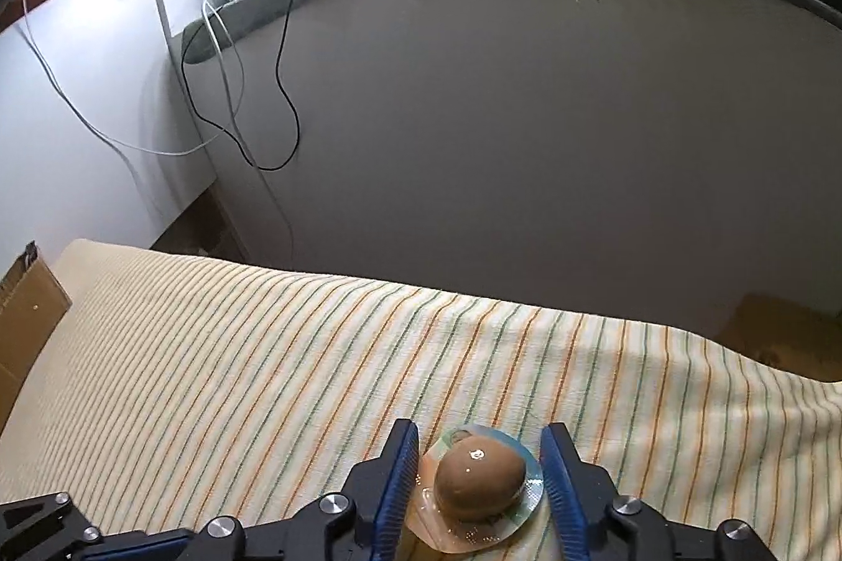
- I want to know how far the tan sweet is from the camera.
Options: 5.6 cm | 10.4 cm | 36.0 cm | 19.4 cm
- 10.4 cm
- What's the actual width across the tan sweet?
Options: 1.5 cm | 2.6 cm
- 2.6 cm
